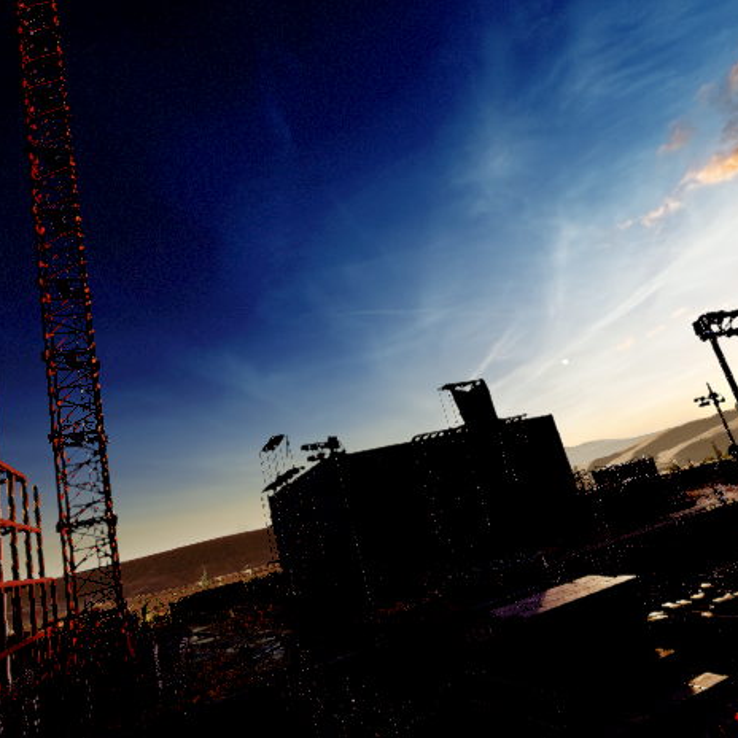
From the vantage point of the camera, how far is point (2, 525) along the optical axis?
33.4 metres

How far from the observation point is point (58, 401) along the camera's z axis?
3092cm

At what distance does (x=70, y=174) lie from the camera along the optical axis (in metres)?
34.0

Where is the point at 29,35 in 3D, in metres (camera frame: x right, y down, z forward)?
(-24.60, -24.01, 36.62)

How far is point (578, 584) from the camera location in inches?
611

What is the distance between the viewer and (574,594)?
1446 centimetres

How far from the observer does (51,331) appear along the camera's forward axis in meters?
32.1

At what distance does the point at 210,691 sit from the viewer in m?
24.5

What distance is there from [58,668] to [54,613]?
1635cm

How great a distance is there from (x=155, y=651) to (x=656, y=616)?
24.2 m

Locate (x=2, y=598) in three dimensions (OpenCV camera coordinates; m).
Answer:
(-22.76, 14.34, 30.36)

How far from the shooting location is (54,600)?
44.0 m

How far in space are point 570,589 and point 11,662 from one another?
198 ft

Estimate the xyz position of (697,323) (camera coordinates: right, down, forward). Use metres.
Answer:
(14.19, -1.89, 22.65)

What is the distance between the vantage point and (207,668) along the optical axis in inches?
1153
